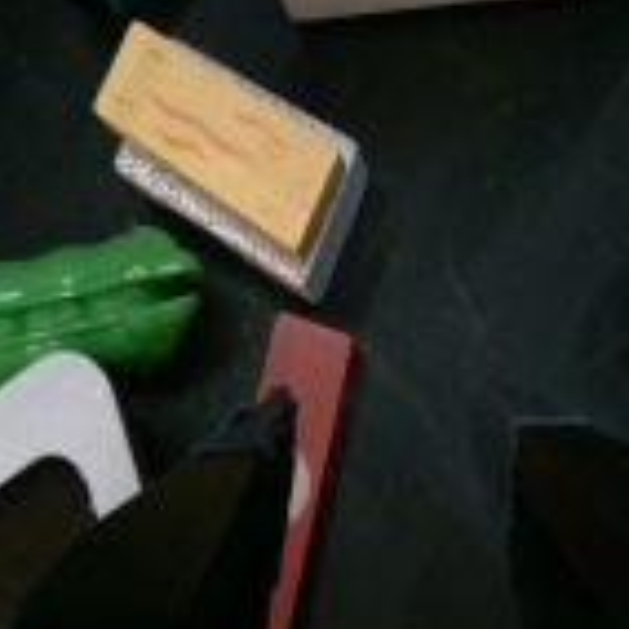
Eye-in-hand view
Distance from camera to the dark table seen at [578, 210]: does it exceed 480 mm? no
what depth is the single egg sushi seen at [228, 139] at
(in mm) 202
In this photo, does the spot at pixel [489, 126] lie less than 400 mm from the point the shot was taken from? yes
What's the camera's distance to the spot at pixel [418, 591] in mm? 194
